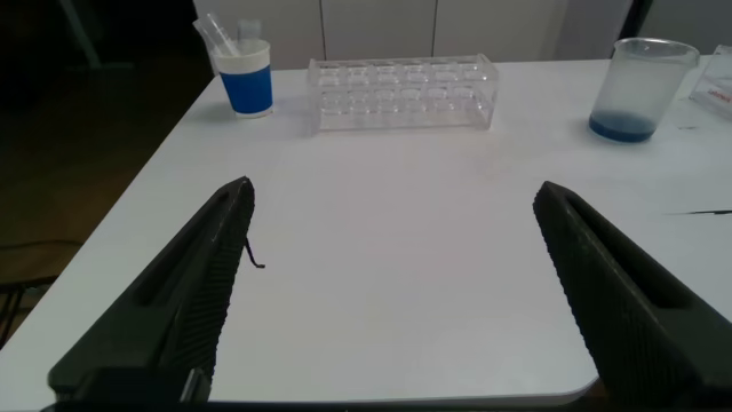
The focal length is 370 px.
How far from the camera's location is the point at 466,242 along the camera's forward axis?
335 mm

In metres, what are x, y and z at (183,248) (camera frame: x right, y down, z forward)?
(-0.042, 0.011, 0.088)

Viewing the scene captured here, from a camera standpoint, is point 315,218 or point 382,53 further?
point 382,53

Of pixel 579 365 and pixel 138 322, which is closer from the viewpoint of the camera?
pixel 138 322

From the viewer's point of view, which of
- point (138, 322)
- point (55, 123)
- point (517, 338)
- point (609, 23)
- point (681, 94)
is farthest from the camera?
point (55, 123)

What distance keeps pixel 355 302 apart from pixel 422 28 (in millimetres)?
1276

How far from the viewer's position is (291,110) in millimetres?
549

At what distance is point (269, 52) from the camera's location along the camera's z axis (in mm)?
499

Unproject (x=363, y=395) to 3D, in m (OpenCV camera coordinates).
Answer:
(0.003, 0.122, 0.236)

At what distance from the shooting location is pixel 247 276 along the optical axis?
0.312 meters

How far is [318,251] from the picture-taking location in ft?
1.089

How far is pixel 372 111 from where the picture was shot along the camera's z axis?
484 millimetres

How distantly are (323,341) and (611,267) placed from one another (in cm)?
22.0

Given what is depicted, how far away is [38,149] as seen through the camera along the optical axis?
2029 millimetres

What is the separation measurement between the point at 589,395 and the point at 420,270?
0.459 feet

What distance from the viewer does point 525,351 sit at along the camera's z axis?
254 millimetres

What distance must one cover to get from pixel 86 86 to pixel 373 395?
330.0cm

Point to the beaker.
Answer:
[641, 88]
